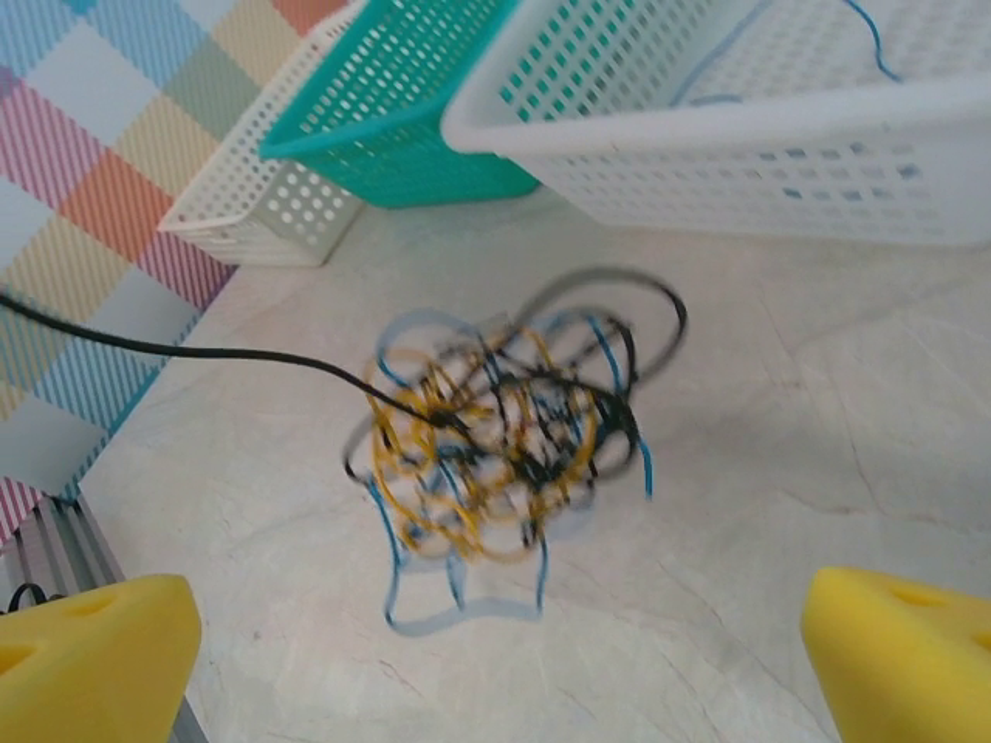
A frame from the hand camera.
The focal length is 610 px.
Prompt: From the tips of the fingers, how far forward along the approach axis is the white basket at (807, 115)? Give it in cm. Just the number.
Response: 11.7

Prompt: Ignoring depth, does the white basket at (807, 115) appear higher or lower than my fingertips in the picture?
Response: higher

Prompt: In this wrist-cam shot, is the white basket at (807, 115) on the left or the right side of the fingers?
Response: right

